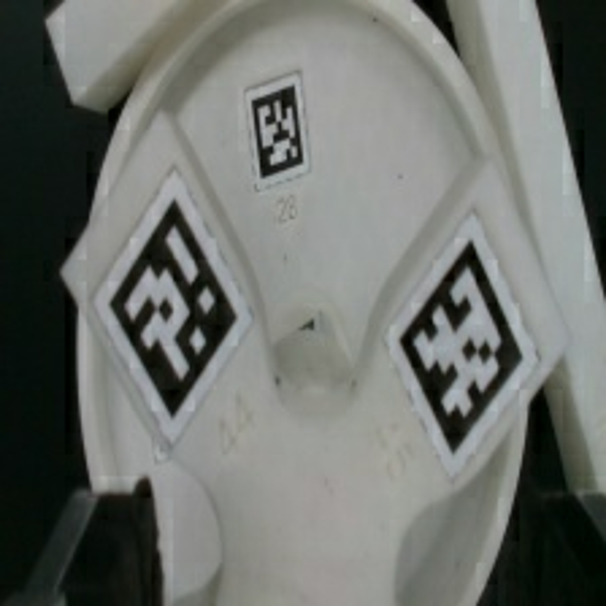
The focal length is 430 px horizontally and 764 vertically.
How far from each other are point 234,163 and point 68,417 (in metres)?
0.108

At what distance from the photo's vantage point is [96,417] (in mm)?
195

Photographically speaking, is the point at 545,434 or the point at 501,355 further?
the point at 545,434

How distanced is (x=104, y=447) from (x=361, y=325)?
0.407ft

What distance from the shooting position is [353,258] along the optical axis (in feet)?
0.664

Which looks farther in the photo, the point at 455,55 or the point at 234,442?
the point at 455,55

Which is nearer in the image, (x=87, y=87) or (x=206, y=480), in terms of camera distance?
(x=206, y=480)

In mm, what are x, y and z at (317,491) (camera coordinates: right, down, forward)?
(2, 25, 98)

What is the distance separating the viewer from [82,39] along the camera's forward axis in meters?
0.165

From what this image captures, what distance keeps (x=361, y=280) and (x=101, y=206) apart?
0.432 feet

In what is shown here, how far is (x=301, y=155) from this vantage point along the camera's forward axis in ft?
0.651

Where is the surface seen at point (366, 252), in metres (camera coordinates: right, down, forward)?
(0.028, -0.012, 0.202)

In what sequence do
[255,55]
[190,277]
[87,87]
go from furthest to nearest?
[255,55]
[87,87]
[190,277]

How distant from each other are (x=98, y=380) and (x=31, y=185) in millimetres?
61

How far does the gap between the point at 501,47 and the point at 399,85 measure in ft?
0.141

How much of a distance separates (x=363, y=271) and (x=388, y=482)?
110 mm

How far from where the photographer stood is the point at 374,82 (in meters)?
0.195

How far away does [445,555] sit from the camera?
0.211 metres

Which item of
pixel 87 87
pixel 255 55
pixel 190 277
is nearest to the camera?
pixel 190 277

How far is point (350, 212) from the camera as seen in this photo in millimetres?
201

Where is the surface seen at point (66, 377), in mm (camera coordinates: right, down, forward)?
(-117, 22, 208)

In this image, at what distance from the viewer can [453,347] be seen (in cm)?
9.6

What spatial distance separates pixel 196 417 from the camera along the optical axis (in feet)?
0.315
